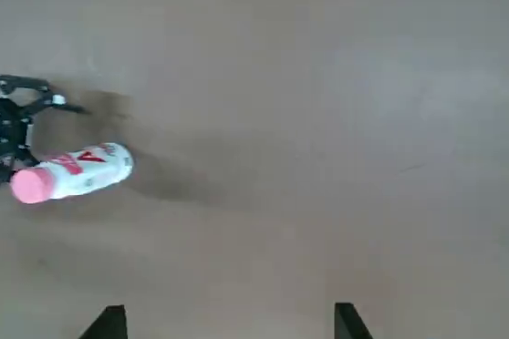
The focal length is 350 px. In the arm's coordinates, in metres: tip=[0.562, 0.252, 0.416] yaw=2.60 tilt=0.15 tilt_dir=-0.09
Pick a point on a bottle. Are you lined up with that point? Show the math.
Bottle: pixel (80, 172)
Where the gripper would land: (282, 171)
Gap right in the image ≈ -0.238 m
Gap up in the image ≈ 0.019 m
Image right, in the arm's axes = (cos(yaw), sin(yaw)) = (cos(2.60), sin(2.60)) = (-0.857, 0.516)
Image up, in the arm's axes = (-sin(yaw), cos(yaw)) = (-0.516, -0.857)
Move = gap right × image right + gap up × image up = -0.238 × (-0.857, 0.516) + 0.019 × (-0.516, -0.857) = (0.194, -0.139) m
Target = tip + move = (0.562, 0.252) + (0.194, -0.139) = (0.756, 0.113) m
Length of the move = √(0.194² + (-0.139)²) = 0.239 m
Lined up (within 0.02 m)? 0.239 ≥ 0.02, so no
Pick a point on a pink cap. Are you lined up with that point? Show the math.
Pink cap: pixel (31, 185)
Where the gripper would land: (282, 171)
Gap right in the image ≈ -0.258 m
Gap up in the image ≈ 0.014 m, after correcting for the viewing angle (in raw pixels, the point is below the landing spot)
Image right, in the arm's axes = (cos(yaw), sin(yaw)) = (cos(2.60), sin(2.60)) = (-0.857, 0.516)
Image up, in the arm's axes = (-sin(yaw), cos(yaw)) = (-0.516, -0.857)
Move = gap right × image right + gap up × image up = -0.258 × (-0.857, 0.516) + 0.014 × (-0.516, -0.857) = (0.214, -0.145) m
Target = tip + move = (0.562, 0.252) + (0.214, -0.145) = (0.776, 0.107) m
Length of the move = √(0.214² + (-0.145)²) = 0.258 m
Lined up (within 0.02 m)? 0.258 ≥ 0.02, so no
